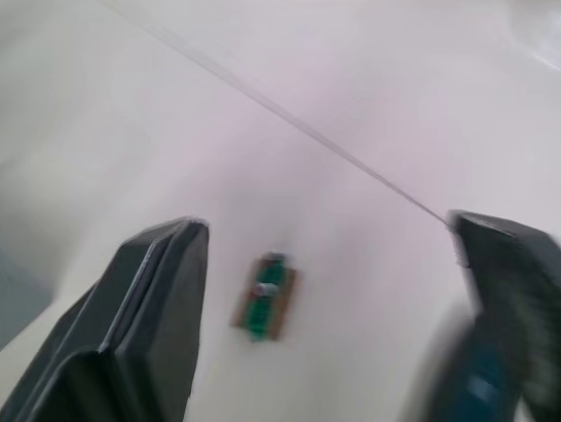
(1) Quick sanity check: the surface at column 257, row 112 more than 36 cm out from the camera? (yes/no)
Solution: no
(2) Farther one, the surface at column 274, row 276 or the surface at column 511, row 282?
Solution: the surface at column 274, row 276
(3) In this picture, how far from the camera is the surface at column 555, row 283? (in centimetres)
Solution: approx. 6.2 cm
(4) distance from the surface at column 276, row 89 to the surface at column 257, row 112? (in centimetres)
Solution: approx. 2.6 cm
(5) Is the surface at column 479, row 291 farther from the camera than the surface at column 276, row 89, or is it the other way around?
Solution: the surface at column 276, row 89
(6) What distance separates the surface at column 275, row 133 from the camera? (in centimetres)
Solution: approx. 27.7 cm
